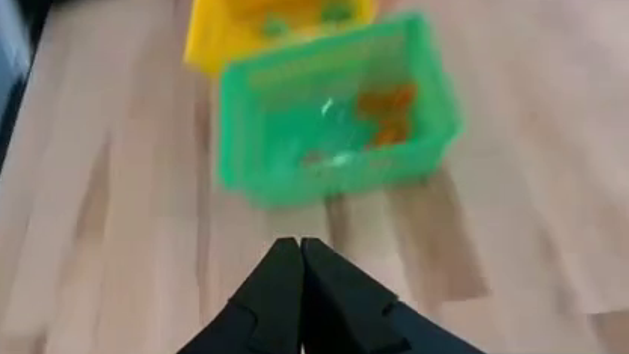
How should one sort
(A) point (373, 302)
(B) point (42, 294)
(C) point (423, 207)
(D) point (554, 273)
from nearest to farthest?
(A) point (373, 302) < (D) point (554, 273) < (C) point (423, 207) < (B) point (42, 294)

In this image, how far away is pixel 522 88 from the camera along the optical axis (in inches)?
14.32

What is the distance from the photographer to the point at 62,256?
0.38 meters

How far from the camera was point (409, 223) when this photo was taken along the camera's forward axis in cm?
32.9

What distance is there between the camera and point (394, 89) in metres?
0.38

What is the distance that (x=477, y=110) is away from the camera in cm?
36.3

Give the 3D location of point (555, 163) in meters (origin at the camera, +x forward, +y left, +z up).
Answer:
(0.329, -0.152, 0.009)

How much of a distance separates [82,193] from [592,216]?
382 mm

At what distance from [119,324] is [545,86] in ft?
1.13

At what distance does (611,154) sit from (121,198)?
0.36 metres

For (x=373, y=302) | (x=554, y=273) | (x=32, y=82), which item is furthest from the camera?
(x=32, y=82)

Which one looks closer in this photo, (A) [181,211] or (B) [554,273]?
(B) [554,273]

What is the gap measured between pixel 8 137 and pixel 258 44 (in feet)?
0.92

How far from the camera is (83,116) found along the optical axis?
0.46 m

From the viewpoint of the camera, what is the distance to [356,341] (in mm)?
64

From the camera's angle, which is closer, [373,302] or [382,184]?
[373,302]

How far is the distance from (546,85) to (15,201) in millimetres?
453

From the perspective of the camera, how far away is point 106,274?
36.0 centimetres

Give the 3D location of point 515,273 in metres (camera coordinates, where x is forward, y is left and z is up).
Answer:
(0.299, -0.116, -0.056)

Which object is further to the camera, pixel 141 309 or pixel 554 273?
pixel 141 309

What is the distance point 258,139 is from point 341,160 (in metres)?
0.10

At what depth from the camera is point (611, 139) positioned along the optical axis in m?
0.33

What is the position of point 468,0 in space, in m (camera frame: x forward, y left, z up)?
(0.422, -0.127, 0.147)
